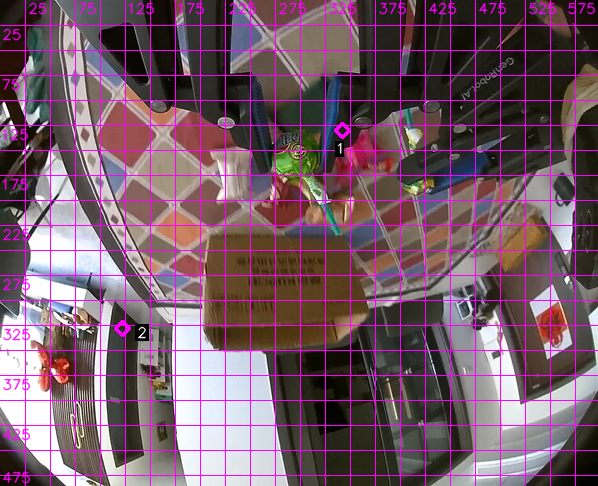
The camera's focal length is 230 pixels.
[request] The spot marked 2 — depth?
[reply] Looks like 2.251 m.
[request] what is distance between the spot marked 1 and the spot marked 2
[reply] ~3.504 m
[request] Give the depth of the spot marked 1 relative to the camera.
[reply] Roughly 0.081 m from the viewpoint.
